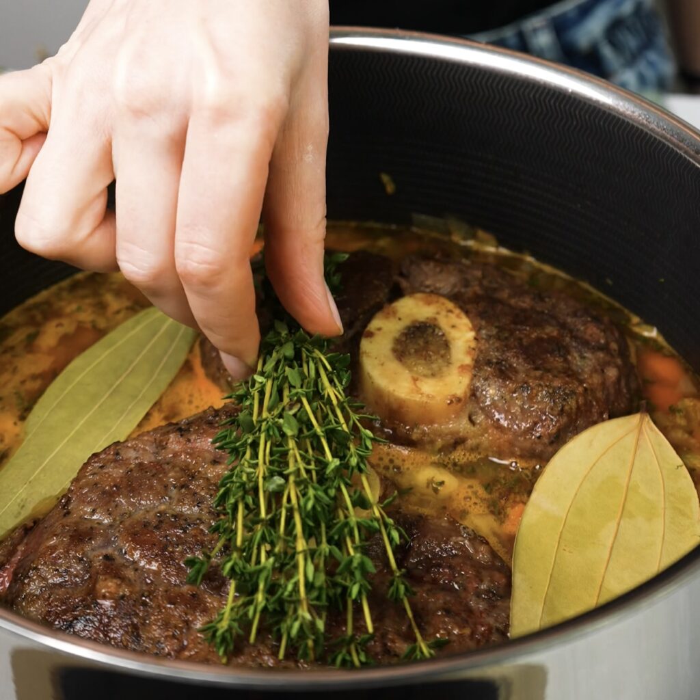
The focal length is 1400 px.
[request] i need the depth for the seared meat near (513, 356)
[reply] Around 46.5 cm
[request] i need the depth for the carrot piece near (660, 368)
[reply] Around 49.6 cm
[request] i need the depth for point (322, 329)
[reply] Around 42.6 cm
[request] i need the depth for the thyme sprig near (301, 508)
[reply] Around 36.4 cm
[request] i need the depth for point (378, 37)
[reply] Around 50.2 cm
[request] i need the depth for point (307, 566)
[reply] Around 35.1 cm
